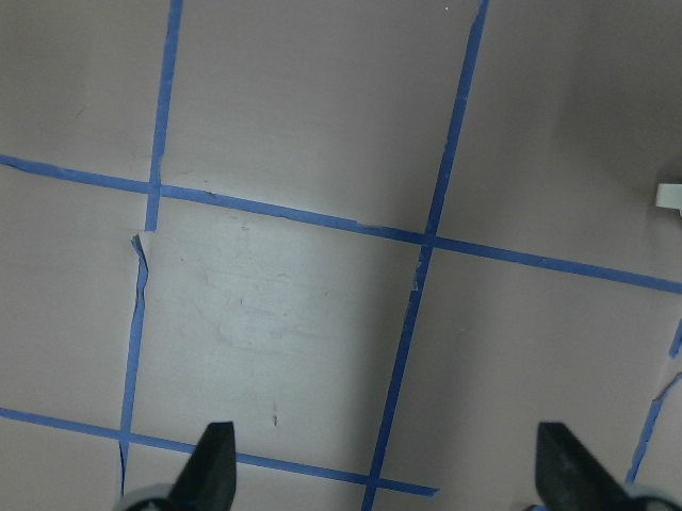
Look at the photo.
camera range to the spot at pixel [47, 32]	401 mm
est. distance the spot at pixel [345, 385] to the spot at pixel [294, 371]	49 mm
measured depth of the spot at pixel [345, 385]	454 mm
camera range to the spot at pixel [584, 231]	425 mm
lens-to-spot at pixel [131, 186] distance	423 mm
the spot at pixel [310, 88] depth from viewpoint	406 mm
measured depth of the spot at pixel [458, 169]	417 mm
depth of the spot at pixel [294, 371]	452 mm
